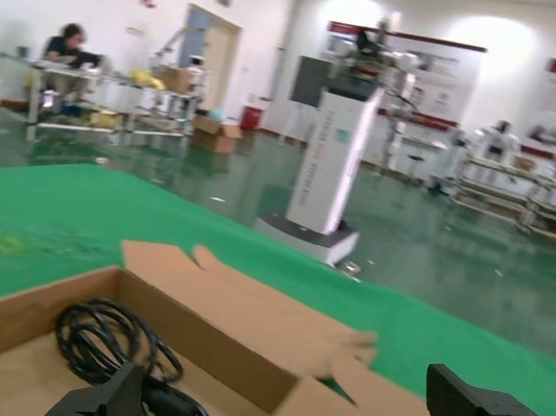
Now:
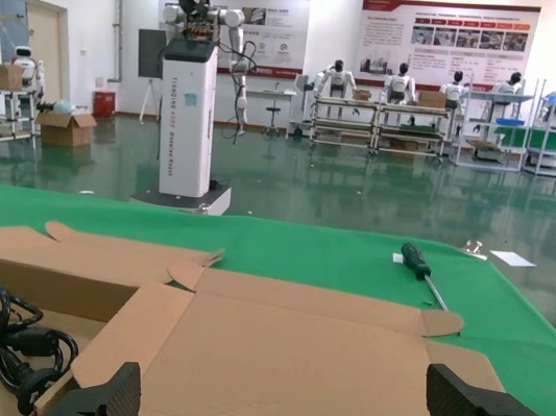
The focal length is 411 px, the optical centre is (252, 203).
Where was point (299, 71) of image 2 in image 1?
[454, 124]
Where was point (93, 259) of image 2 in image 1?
[237, 307]
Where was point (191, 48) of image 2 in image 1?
[355, 85]
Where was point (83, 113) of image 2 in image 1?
[232, 124]
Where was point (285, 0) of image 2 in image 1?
[457, 49]
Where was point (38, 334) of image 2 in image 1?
[178, 405]
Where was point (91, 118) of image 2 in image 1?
[237, 130]
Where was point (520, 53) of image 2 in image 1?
out of view
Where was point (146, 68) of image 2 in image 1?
[299, 93]
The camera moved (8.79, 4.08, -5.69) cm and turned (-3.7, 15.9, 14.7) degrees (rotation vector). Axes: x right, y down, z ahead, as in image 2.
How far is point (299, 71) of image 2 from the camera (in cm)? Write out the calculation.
Same point in image 1: (454, 124)
Lens distortion: small
Corrected for the turn = (454, 124) rotated by (3.7, -15.9, -14.7) degrees = (302, 72)
Disparity in x = 302 − 299 = 3 px, too small to triangulate
Depth ≈ 646.5 cm
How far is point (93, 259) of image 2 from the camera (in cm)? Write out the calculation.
Same point in image 1: (237, 307)
Lens distortion: small
Corrected for the turn = (237, 307) rotated by (3.7, -15.9, -14.7) degrees = (146, 298)
Disparity in x = 146 − 93 = 53 px
Pixels from centre = 146 − 252 = -106 px
Depth = (focal length × move right − pixels from centre × move ahead) / disparity = (411 × 8.79 − (-106) × (-5.69)) / 53 = (3612.69 − 603.14) / 53 = 3009.55 / 53 = 56.8 cm
